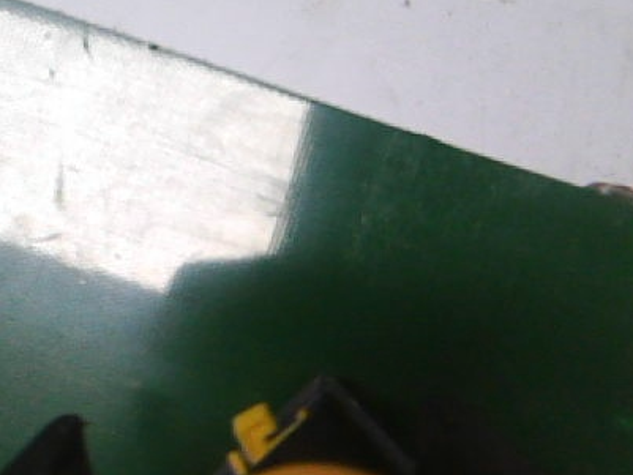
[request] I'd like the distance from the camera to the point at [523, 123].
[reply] 23.4 cm
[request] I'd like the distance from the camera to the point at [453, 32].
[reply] 23.6 cm
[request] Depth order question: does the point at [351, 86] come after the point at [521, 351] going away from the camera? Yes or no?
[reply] yes
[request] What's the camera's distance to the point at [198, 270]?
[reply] 15.9 cm
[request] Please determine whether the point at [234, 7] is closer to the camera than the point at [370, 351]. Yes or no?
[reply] no
